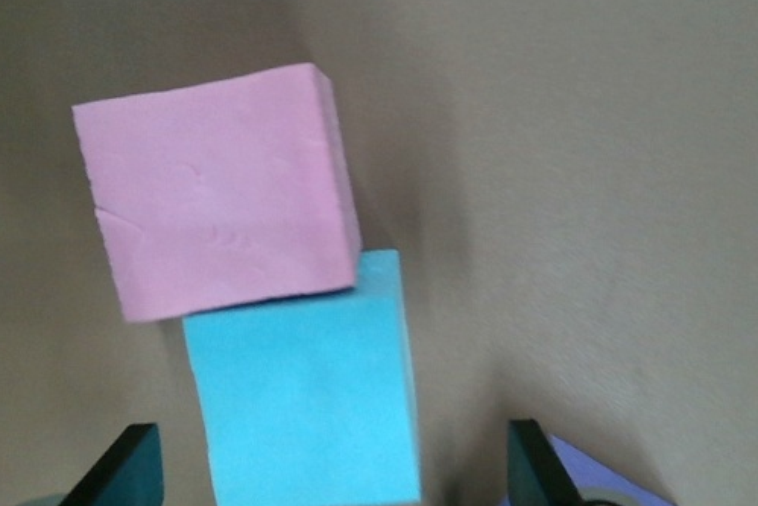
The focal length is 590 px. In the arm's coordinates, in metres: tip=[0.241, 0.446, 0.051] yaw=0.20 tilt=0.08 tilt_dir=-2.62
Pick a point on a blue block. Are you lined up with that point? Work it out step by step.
Blue block: pixel (306, 388)
Spot straight below the gripper: (335, 430)
Offset right in the image ≈ -0.007 m
Offset up in the image ≈ 0.014 m
Image right, in the arm's axes = (cos(yaw), sin(yaw)) = (cos(0.20), sin(0.20)) = (0.980, 0.199)
Image up, in the arm's axes = (-sin(yaw), cos(yaw)) = (-0.199, 0.980)
Move = offset right × image right + offset up × image up = -0.007 × (0.980, 0.199) + 0.014 × (-0.199, 0.980) = (-0.010, 0.012) m
New position = tip + move = (0.241, 0.446) + (-0.010, 0.012) = (0.231, 0.458) m
Distance to move = √((-0.010)² + 0.012²) = 0.016 m
Lined up (within 0.02 m)? 0.016 < 0.02, so yes
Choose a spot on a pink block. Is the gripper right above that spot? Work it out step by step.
Pink block: pixel (221, 210)
Spot straight below the gripper: (335, 430)
Offset right in the image ≈ -0.028 m
Offset up in the image ≈ 0.063 m
Image right, in the arm's axes = (cos(yaw), sin(yaw)) = (cos(0.20), sin(0.20)) = (0.980, 0.199)
Image up, in the arm's axes = (-sin(yaw), cos(yaw)) = (-0.199, 0.980)
Move = offset right × image right + offset up × image up = -0.028 × (0.980, 0.199) + 0.063 × (-0.199, 0.980) = (-0.040, 0.056) m
New position = tip + move = (0.241, 0.446) + (-0.040, 0.056) = (0.201, 0.502) m
Distance to move = √((-0.040)² + 0.056²) = 0.069 m
Lined up (within 0.02 m)? 0.069 ≥ 0.02, so no
